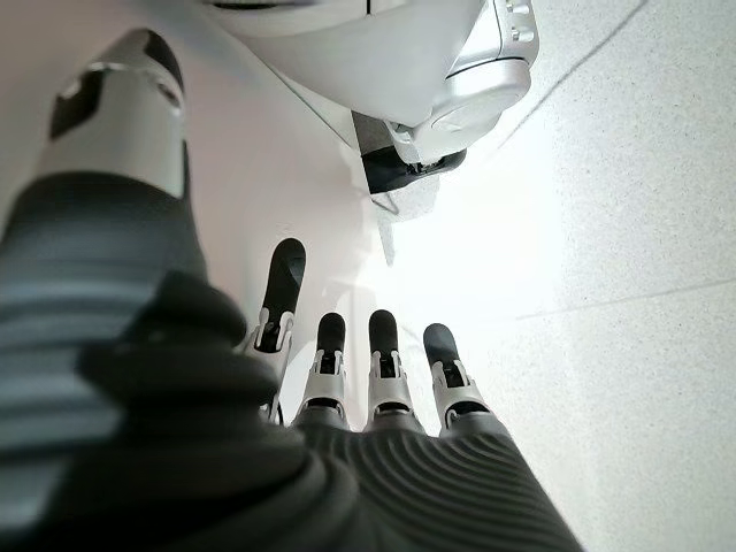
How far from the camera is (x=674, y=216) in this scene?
522mm

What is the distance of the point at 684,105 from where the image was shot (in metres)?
0.510

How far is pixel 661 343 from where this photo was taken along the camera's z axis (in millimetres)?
533

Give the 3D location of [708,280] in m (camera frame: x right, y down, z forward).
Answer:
(0.508, 0.034, 0.517)

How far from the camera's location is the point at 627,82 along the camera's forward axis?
523 millimetres

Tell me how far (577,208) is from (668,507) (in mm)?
452

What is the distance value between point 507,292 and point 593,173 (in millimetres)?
212

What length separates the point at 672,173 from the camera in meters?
0.520

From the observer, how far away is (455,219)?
579 millimetres

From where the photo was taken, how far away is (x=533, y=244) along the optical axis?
1.843 ft

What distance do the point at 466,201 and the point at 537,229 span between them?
4.43 inches

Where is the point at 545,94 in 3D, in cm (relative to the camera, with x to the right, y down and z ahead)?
(29.7, -23.7, 54.4)

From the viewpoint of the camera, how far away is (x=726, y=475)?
20.49 inches

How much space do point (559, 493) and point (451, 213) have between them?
0.456 m

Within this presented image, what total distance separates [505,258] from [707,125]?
1.020ft

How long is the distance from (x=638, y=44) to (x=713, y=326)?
1.337 ft

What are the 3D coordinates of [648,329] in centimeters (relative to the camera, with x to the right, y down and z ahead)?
(43.8, 10.7, 53.5)

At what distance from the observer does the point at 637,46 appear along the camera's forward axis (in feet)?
1.695
